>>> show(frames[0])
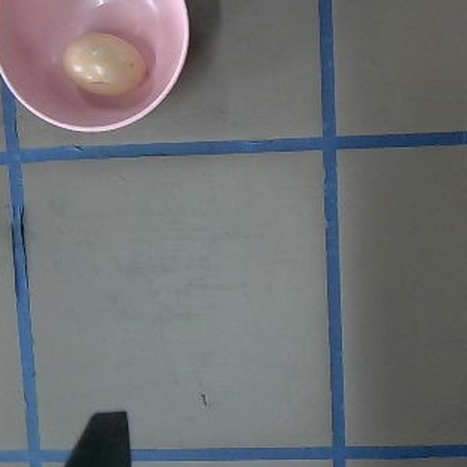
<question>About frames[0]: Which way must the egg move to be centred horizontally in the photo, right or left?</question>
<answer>right</answer>
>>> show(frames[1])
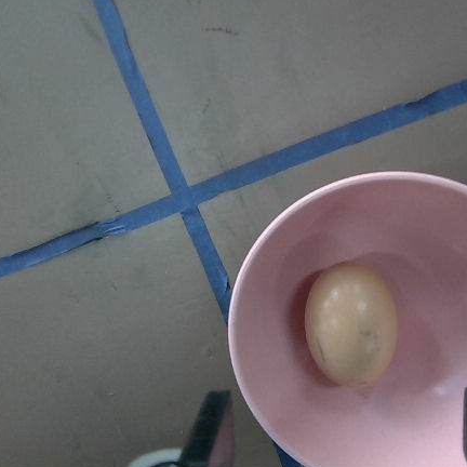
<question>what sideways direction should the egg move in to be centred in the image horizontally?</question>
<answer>left</answer>
